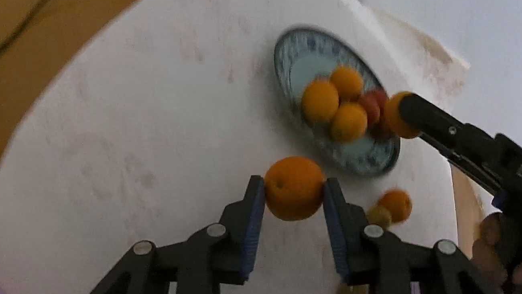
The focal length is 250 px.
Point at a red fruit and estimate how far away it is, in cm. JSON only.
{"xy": [367, 101], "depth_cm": 23.7}
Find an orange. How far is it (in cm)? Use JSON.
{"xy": [293, 182], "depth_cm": 11.7}
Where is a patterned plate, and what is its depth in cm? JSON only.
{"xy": [307, 53], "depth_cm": 25.8}
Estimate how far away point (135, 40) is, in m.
0.149
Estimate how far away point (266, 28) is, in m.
0.246
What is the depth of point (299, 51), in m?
0.248
